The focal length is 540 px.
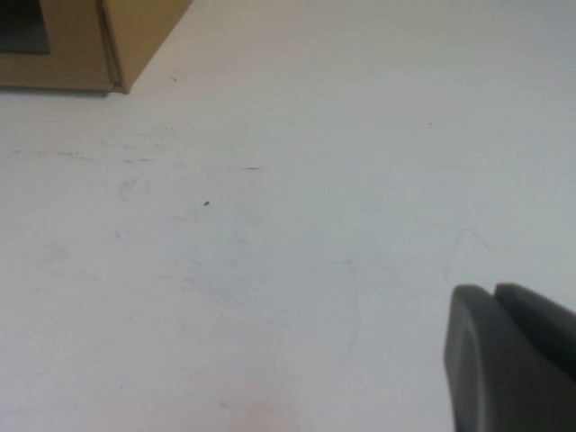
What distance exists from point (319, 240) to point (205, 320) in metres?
0.088

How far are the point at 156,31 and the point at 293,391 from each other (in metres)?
0.411

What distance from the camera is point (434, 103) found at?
456 millimetres

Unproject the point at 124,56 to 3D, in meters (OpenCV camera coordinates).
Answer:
(-0.132, -0.146, 0.465)

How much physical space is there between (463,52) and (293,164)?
251 mm

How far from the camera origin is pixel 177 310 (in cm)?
29.0

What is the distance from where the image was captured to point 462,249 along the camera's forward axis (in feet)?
1.056

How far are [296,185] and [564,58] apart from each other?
32.4 centimetres

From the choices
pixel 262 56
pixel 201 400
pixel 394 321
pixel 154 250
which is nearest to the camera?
pixel 201 400

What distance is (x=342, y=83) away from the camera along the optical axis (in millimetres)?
488

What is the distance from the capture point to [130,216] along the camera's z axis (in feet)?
1.150

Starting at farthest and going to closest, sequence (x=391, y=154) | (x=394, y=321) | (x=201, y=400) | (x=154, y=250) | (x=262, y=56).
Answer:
(x=262, y=56)
(x=391, y=154)
(x=154, y=250)
(x=394, y=321)
(x=201, y=400)

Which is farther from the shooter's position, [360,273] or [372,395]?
[360,273]

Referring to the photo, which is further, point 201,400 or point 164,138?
point 164,138

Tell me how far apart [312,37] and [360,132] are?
0.191m

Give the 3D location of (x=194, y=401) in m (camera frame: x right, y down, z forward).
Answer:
(-0.039, 0.079, 0.249)

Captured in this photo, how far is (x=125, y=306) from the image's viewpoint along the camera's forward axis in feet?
0.962

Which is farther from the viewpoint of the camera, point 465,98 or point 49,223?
point 465,98

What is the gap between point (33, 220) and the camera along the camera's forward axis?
350 millimetres

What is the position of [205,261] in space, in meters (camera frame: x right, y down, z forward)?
(-0.043, 0.020, 0.318)

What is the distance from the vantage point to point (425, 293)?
0.296m

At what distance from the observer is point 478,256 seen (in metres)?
0.318

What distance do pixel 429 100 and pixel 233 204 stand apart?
209mm
